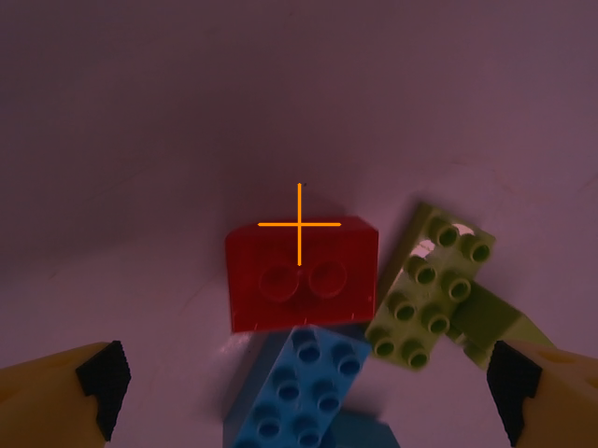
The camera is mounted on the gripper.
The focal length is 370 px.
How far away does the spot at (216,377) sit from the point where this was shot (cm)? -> 14.4 cm.
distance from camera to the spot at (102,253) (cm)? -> 12.3 cm.
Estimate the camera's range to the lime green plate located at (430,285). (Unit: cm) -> 13.9 cm.
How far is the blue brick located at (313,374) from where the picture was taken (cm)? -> 12.9 cm.
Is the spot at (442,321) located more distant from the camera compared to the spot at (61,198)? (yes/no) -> Yes.
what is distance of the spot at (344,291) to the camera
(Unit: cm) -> 12.0 cm.
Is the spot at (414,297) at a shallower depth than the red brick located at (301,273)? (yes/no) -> No.
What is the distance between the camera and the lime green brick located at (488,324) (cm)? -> 13.1 cm.
